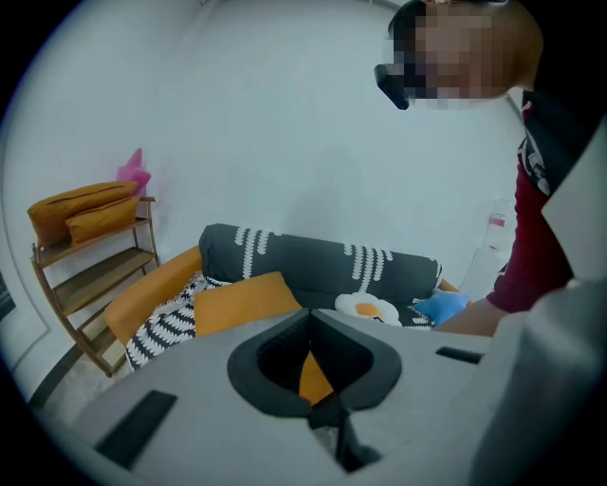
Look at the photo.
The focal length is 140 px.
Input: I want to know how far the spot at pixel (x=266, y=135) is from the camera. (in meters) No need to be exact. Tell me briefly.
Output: Depth: 0.60 m.
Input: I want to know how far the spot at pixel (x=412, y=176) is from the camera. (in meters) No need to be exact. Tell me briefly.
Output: Somewhere near 0.65 m.
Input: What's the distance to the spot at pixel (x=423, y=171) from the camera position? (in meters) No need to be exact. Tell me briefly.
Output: Estimated at 0.64 m.
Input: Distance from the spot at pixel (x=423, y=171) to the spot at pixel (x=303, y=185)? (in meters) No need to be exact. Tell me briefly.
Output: About 0.70 m, straight-line.
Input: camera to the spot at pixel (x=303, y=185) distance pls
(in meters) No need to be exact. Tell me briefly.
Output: Roughly 0.69 m.
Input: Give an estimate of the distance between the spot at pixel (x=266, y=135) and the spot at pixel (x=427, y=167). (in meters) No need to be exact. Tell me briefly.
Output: approx 0.90 m
